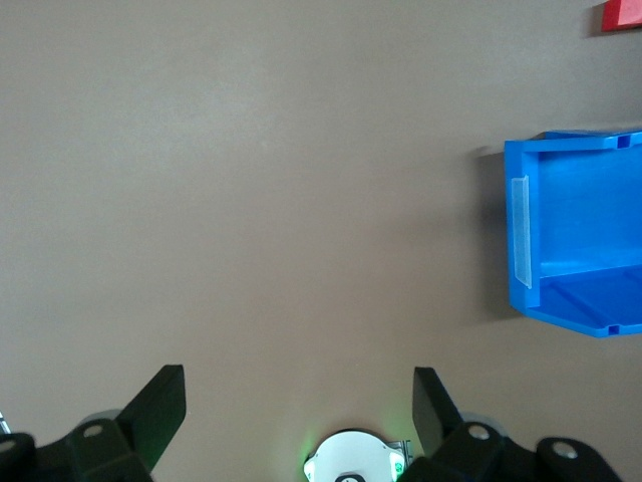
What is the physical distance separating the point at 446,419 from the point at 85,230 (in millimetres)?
672

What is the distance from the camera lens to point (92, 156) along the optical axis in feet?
1.950

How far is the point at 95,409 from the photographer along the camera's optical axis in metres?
0.726

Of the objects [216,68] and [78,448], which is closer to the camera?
[78,448]

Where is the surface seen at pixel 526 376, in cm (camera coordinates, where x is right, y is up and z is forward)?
(33.8, -21.9, 64.6)

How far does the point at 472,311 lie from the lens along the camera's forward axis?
0.622 meters

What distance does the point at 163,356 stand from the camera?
685 mm

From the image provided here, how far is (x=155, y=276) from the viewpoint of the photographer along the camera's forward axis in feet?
2.109

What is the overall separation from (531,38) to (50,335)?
896 millimetres

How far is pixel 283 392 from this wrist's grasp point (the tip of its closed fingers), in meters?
0.563

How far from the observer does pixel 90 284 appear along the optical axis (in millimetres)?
656

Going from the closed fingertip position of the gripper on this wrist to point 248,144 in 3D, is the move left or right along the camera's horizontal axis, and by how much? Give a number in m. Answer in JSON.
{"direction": "left", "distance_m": 0.102}

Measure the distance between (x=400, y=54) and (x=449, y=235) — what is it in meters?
0.267

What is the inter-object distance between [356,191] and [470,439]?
1.634 feet

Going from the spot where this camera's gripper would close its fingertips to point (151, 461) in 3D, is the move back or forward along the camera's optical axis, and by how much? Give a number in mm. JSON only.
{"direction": "back", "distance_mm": 41}

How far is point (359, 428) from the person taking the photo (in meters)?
0.698

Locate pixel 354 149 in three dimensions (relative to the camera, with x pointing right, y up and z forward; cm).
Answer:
(4.4, 14.0, 56.6)

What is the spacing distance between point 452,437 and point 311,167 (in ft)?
1.653

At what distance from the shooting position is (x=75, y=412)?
730 mm

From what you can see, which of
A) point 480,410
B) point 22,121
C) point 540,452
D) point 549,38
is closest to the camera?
point 540,452

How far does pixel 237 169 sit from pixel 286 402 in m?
0.414

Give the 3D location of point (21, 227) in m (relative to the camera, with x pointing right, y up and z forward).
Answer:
(-0.498, 0.029, 0.635)

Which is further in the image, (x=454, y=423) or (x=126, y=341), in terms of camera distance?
(x=126, y=341)

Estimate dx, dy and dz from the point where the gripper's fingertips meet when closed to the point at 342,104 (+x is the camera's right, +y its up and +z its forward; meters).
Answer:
(0.037, 0.261, 0.386)

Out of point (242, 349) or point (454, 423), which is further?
point (242, 349)

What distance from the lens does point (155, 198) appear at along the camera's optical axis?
60.6cm

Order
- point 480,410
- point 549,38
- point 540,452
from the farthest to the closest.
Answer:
point 480,410
point 549,38
point 540,452
